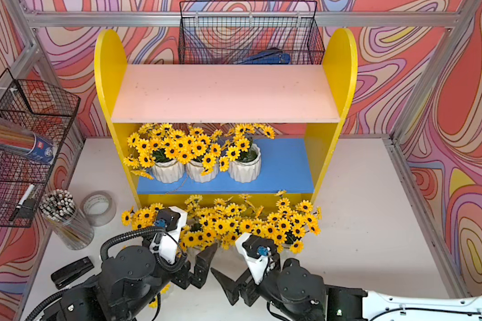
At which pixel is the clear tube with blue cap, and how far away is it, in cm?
(43, 148), 77.0 cm
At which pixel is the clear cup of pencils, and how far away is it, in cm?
(58, 207), 81.5 cm
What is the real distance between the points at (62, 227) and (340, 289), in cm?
68.4
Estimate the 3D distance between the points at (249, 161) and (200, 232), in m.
0.224
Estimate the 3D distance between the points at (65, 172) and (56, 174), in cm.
6.6
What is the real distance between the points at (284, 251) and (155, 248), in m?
0.448
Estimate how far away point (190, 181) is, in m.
0.921
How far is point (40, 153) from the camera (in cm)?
76.1
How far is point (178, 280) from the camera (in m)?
0.584
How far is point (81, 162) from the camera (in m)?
1.169
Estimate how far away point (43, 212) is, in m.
0.816
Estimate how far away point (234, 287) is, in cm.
60.3
